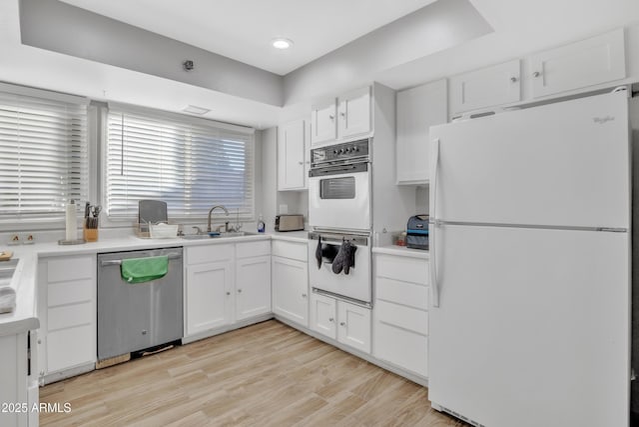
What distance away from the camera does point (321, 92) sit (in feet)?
9.43

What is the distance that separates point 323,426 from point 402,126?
2151mm

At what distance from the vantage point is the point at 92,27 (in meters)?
2.20

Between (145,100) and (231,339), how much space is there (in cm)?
230

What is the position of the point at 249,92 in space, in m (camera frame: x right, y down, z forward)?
(-0.63, -1.08, 3.03)

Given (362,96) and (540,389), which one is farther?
(362,96)

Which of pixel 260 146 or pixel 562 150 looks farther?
pixel 260 146

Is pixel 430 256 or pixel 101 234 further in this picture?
pixel 101 234

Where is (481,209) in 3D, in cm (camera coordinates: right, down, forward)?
(86, -2, 179)

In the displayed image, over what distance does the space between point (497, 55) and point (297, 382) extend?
2.51 meters

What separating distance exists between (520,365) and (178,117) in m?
3.52

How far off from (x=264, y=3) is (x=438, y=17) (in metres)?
1.09

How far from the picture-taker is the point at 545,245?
1587 millimetres

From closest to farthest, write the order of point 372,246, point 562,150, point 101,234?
point 562,150 → point 372,246 → point 101,234

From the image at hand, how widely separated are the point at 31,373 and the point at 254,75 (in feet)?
8.81

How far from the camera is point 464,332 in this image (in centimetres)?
186

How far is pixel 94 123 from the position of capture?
3014 millimetres

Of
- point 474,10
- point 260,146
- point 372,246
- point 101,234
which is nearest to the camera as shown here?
point 474,10

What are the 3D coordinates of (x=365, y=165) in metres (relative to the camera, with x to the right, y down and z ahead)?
(0.36, -0.37, 2.62)

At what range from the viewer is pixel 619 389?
1413 millimetres

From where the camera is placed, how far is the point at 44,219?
2.79 m

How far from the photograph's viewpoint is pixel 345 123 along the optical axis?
9.20ft

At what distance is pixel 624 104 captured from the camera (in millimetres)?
1404
